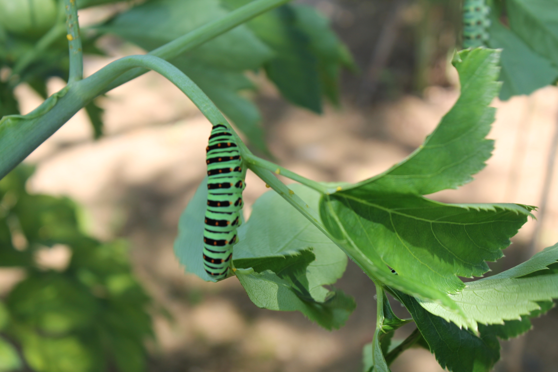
| sensor-to-curved stem at pixel 161,69 distance | 0.145m |
| d(the blurred green leaf at pixel 290,301, the curved stem at pixel 161,69) | 0.065m |
| camera depth of the caterpillar body segment at pixel 222,201 | 0.165m |
| point 392,252 distance to camera | 0.142m |
| the serrated green leaf at pixel 420,220 depth | 0.143m |
| distance point 360,204 to the caterpillar body segment at pixel 222,201 | 0.041m |
| the blurred green leaf at pixel 290,301 observed depth | 0.156m |
